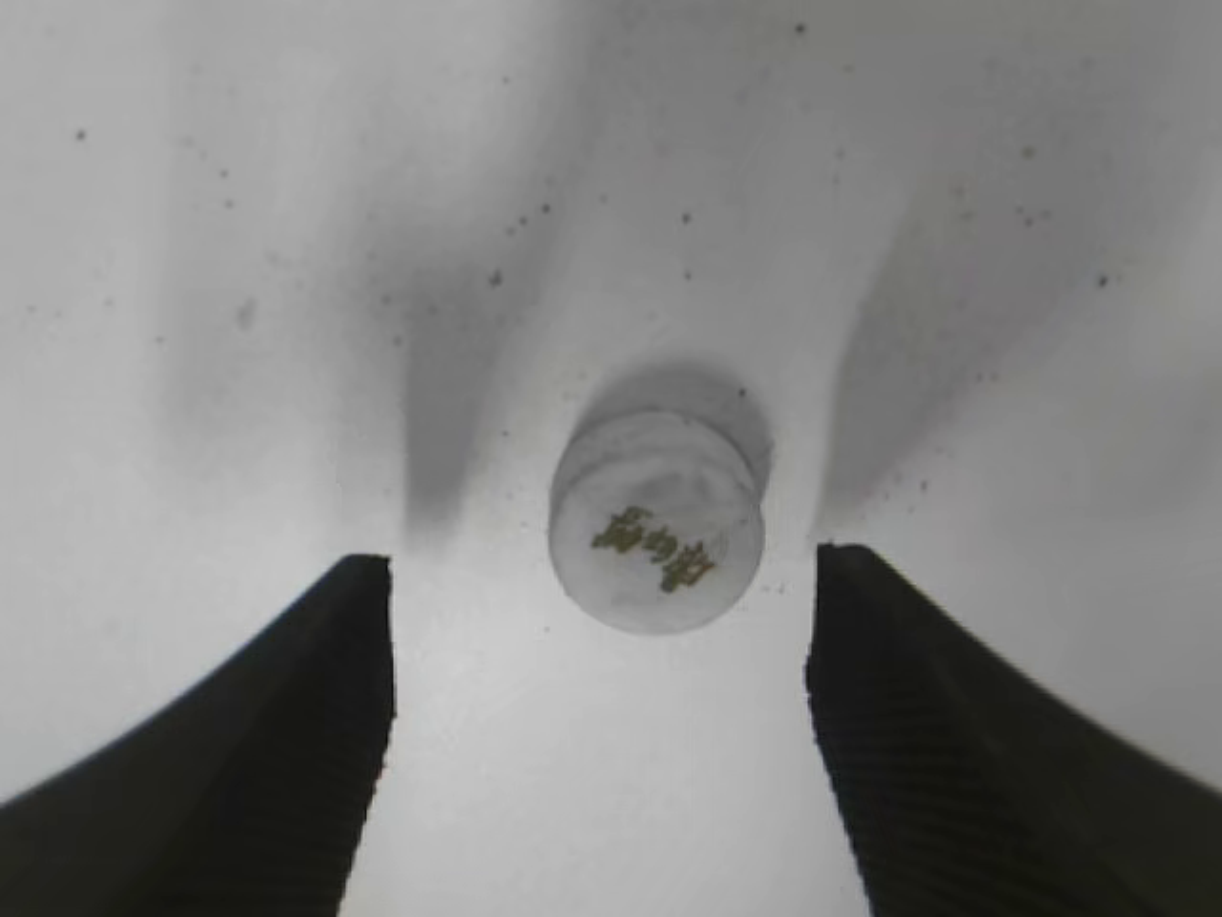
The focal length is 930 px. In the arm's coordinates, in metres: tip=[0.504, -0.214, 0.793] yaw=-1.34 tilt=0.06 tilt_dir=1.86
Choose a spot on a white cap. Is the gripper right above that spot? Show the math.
White cap: pixel (659, 518)
Where the gripper would land: (608, 584)
Gap right in the picture: about 0.007 m
Gap up in the picture: about 0.011 m
Picture right, in the arm's axes = (cos(yaw), sin(yaw)) = (cos(-1.34), sin(-1.34)) = (0.229, -0.973)
Picture up, in the arm's axes = (-sin(yaw), cos(yaw)) = (0.973, 0.229)
Move = gap right * picture right + gap up * picture up = 0.007 * (0.229, -0.973) + 0.011 * (0.973, 0.229) = (0.012, -0.004) m
New position = tip + move = (0.504, -0.214) + (0.012, -0.004) = (0.516, -0.218) m
Length of the move = sqrt(0.012^2 + (-0.004)^2) = 0.013 m
Lined up (within 0.02 m)? 0.013 < 0.02, so yes
